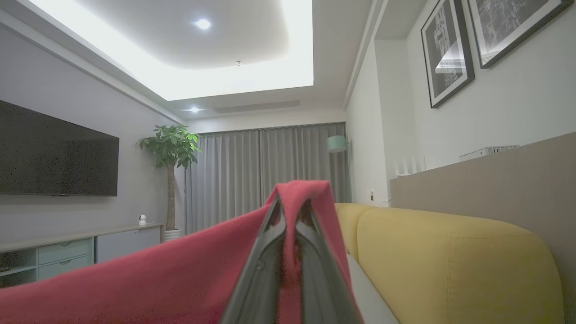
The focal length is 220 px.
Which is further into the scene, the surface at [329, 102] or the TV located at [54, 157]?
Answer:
the surface at [329, 102]
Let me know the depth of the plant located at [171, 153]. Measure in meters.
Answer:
approx. 3.289 meters
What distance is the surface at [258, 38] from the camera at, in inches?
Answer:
approx. 96.4 inches
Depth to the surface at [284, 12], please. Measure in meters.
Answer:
approx. 2.100 meters
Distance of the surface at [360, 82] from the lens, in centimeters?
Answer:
approx. 265.9 centimeters
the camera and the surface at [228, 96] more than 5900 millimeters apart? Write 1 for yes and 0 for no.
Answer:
0
